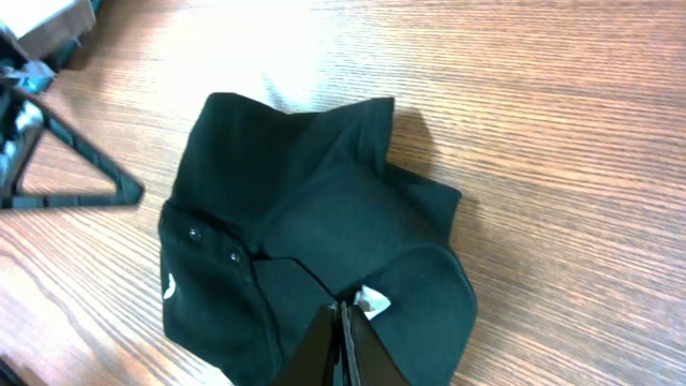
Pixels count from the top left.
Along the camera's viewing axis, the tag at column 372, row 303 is 211 millimeters out.
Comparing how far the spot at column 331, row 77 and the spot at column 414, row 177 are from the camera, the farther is the spot at column 331, row 77.
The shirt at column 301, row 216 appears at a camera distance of 229 millimeters.
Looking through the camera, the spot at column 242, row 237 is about 250 millimeters away.
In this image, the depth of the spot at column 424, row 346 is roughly 197 millimeters.
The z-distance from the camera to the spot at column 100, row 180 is 377 millimeters.
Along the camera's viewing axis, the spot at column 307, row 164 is 237 millimeters out.
